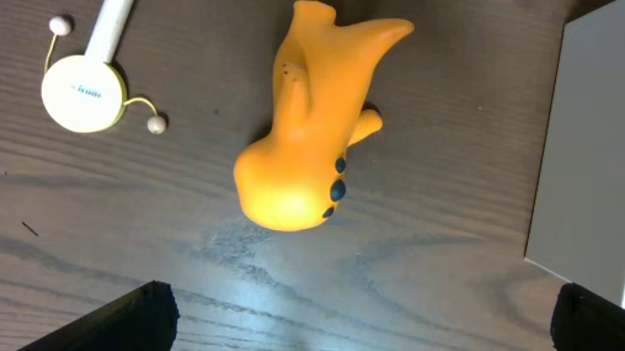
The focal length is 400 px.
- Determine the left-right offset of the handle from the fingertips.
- 16.0 cm left
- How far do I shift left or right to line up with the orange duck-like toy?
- 2.8 cm left
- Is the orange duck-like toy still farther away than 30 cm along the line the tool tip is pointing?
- no
